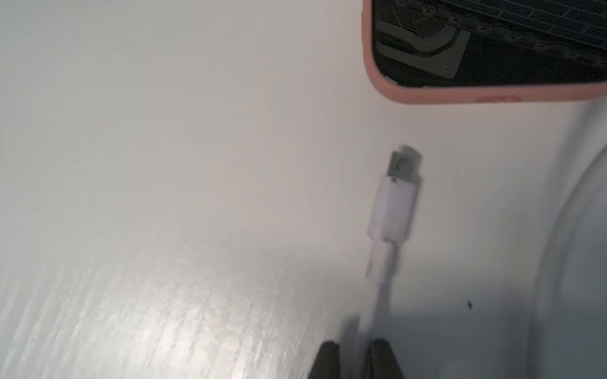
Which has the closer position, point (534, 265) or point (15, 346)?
point (534, 265)

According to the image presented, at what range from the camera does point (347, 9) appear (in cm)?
10.9

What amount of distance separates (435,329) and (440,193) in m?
0.034

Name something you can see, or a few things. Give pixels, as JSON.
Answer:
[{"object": "cable", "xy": [377, 299]}]

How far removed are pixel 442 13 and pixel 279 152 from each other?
6.1 centimetres

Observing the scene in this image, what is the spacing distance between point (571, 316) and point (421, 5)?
0.090m

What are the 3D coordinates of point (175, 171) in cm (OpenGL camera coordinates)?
(-3.8, 0.6, -11.5)

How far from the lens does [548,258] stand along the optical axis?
0.095 m

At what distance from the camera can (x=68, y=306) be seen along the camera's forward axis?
11.8 centimetres

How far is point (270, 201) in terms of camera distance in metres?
0.110

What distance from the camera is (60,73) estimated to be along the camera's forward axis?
0.124 metres

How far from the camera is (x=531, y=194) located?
0.096 m

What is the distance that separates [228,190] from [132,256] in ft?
0.108

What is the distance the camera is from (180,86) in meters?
0.117

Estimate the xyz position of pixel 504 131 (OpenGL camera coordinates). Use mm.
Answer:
(59, 16, -98)

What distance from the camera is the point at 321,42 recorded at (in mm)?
110

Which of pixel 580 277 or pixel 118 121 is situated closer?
pixel 580 277
